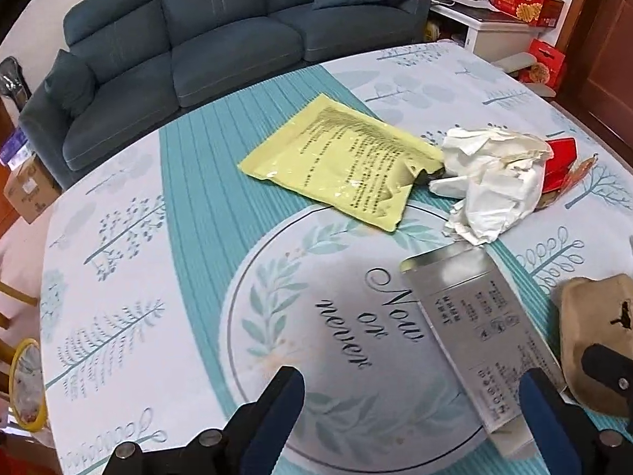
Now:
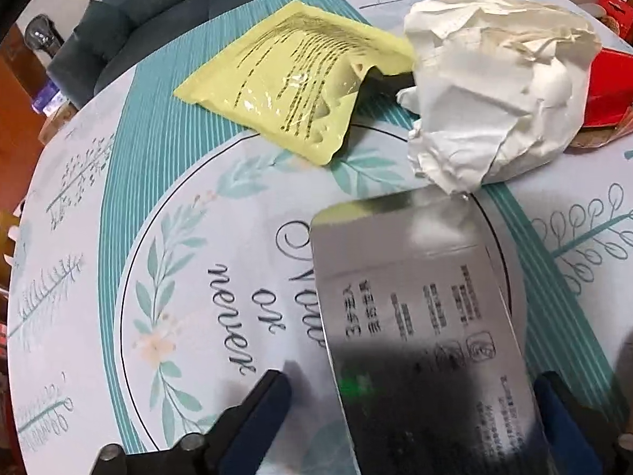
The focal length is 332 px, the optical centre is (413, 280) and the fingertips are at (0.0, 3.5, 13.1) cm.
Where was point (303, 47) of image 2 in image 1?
[359, 146]
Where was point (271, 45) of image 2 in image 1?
[329, 140]
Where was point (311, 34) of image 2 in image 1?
[362, 135]
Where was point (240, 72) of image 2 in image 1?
[305, 158]
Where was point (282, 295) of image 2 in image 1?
[380, 315]
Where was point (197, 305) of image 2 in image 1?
[312, 330]
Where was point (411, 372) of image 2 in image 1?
[483, 338]
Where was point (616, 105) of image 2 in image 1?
[559, 175]
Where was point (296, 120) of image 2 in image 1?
[364, 200]
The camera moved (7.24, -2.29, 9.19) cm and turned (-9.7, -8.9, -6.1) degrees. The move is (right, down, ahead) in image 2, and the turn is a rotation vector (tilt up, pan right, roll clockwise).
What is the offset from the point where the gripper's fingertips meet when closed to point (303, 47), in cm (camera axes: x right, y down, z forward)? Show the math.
In image 1: (359, 146)
Lens distortion: too large to triangulate
Estimated depth ~ 15.1 cm
Right of the camera ~ -6.5 cm
Down from the camera ~ -13.7 cm
Offset = (right, down, depth) - fingertips = (-6.5, -13.7, 15.1) - (0.0, 3.5, 13.1) = (-6.5, -17.2, 2.0) cm
Between the fingers? no
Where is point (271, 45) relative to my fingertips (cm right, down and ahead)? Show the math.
In image 1: (329, 140)
Lens distortion: too large to triangulate
Estimated depth ~ 15.9 cm
Right of the camera ~ -9.2 cm
Down from the camera ~ -15.1 cm
Offset = (right, down, depth) - fingertips = (-9.2, -15.1, 15.9) - (0.0, 3.5, 13.1) = (-9.2, -18.6, 2.8) cm
Between the fingers? no
